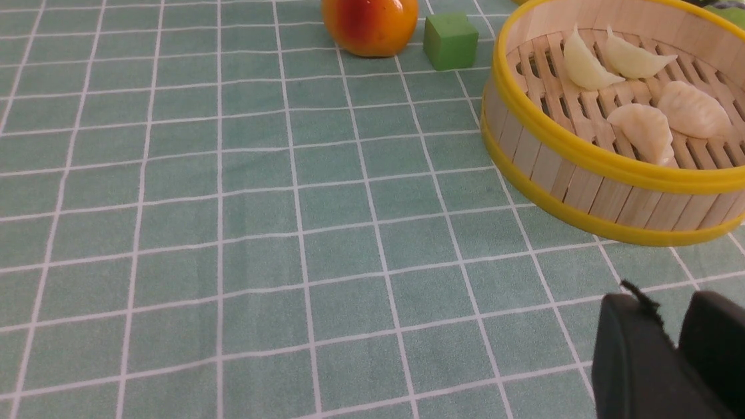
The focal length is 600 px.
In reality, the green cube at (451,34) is 1.9 inches wide.
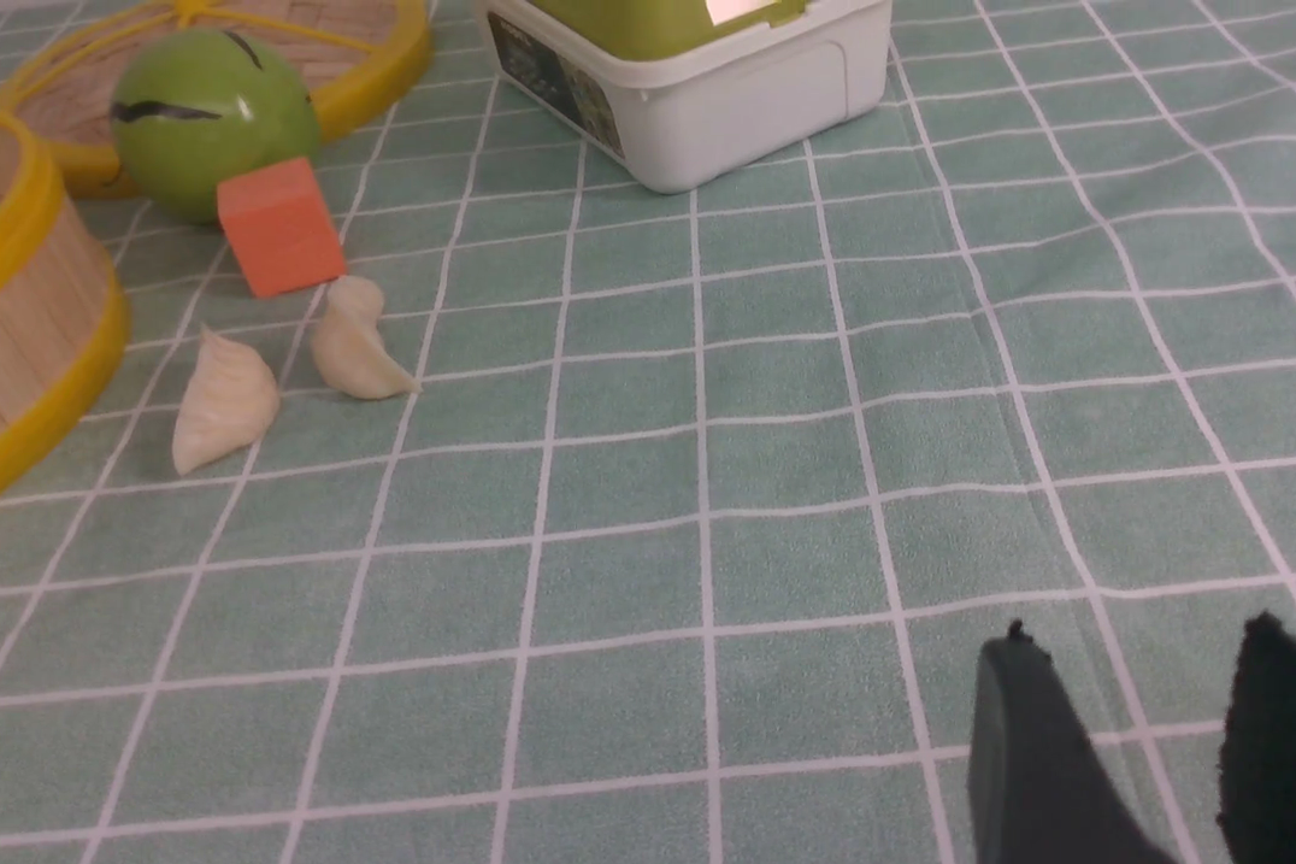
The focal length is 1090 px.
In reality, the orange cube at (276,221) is 1.4 inches wide.
